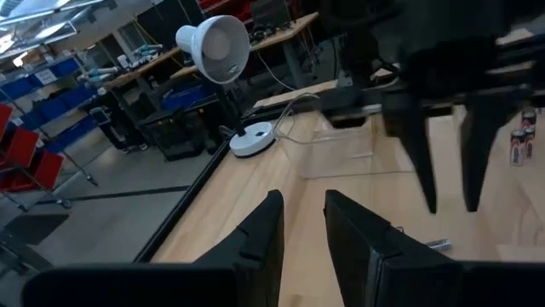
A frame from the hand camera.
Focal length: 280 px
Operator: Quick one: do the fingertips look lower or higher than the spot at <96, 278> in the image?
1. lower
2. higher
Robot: 2
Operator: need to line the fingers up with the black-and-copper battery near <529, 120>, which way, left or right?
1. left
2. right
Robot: 2
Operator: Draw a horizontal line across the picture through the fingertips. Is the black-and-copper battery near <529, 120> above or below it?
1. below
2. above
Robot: 2
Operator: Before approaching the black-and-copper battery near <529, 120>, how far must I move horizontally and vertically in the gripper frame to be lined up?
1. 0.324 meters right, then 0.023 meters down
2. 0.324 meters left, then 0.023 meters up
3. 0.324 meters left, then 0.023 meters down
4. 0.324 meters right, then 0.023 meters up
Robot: 1
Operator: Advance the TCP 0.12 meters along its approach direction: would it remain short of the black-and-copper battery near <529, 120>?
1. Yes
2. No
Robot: 1
